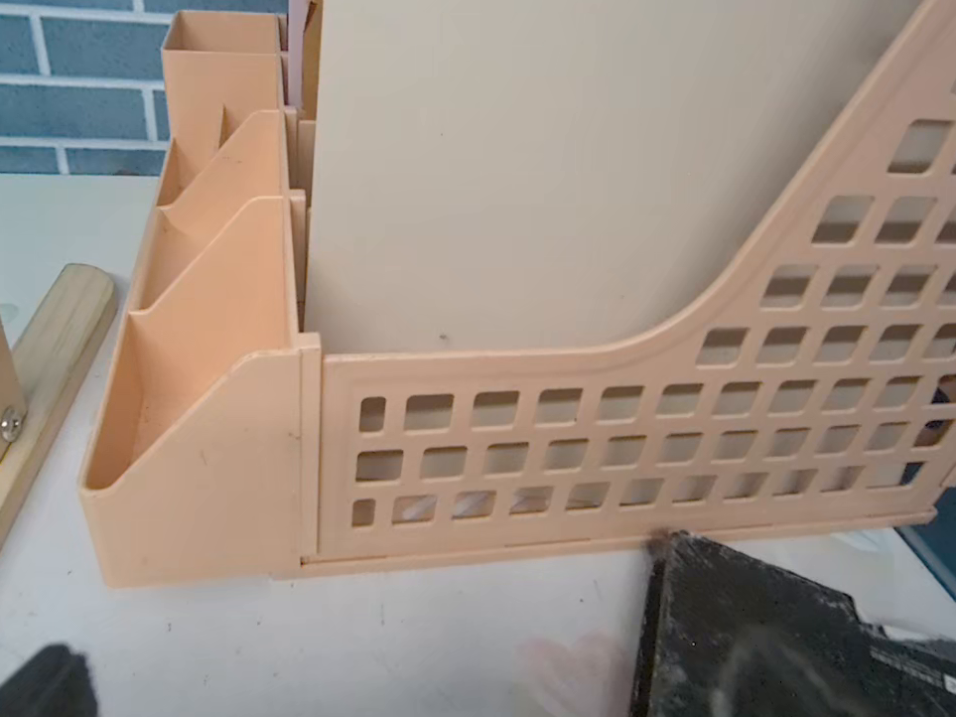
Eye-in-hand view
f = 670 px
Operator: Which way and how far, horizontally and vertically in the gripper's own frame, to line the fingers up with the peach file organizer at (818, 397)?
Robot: Shift 6 in to the right and 2 in down.
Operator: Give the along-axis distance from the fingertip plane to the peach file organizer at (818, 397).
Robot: Approximately 5 in.
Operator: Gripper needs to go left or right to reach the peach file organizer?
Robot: Looks like right.
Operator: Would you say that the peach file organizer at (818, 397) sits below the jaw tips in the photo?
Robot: No.
